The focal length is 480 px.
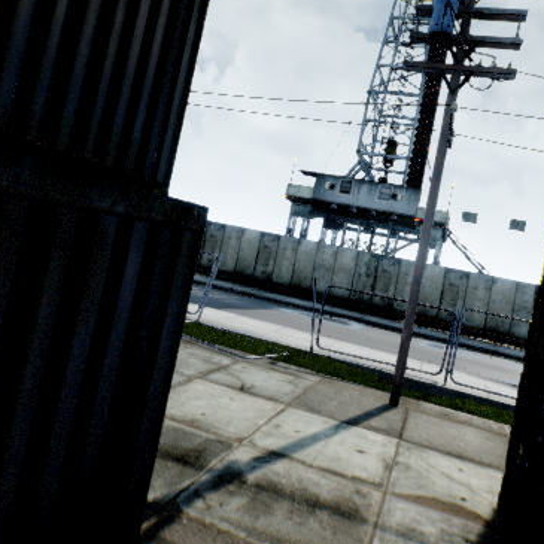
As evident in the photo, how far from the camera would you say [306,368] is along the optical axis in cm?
1211

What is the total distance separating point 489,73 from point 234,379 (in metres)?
8.42

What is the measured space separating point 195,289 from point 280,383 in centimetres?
1484

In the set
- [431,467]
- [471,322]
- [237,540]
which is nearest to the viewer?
[237,540]

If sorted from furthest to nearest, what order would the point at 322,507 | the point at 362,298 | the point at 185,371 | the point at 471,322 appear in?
the point at 362,298
the point at 471,322
the point at 185,371
the point at 322,507

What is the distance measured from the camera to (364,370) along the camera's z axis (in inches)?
493

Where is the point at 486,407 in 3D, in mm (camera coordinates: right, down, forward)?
(5348, 3347, 11788)

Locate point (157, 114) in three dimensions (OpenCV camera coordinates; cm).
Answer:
(-123, -172, 516)

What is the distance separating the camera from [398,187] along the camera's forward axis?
29705 mm

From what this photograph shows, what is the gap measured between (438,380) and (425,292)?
13103 mm

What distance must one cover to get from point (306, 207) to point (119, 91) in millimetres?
29119

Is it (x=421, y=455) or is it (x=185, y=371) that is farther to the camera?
(x=185, y=371)

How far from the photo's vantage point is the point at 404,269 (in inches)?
1029

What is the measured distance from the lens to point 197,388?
9041 mm

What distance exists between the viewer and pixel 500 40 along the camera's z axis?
9308mm

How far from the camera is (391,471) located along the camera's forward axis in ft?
22.8

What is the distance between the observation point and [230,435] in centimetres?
722

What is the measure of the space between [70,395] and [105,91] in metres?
2.87

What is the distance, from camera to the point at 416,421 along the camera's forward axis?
942cm

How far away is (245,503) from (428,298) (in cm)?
2203

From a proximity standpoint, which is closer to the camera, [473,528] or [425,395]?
[473,528]

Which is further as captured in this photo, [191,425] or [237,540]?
[191,425]

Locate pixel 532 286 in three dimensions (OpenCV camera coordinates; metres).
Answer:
(13.54, 0.77, 23.84)
